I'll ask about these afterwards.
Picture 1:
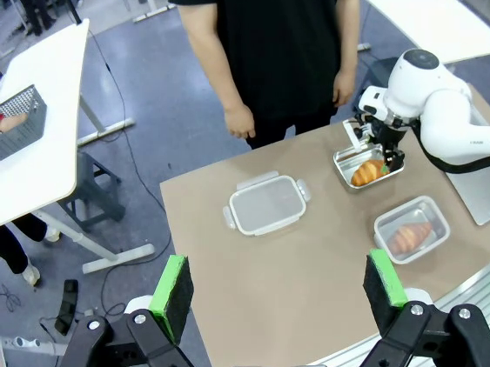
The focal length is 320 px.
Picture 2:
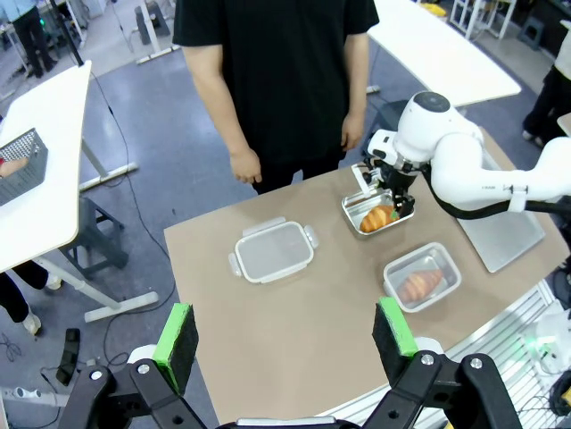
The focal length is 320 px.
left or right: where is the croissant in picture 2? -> right
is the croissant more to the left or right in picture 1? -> right
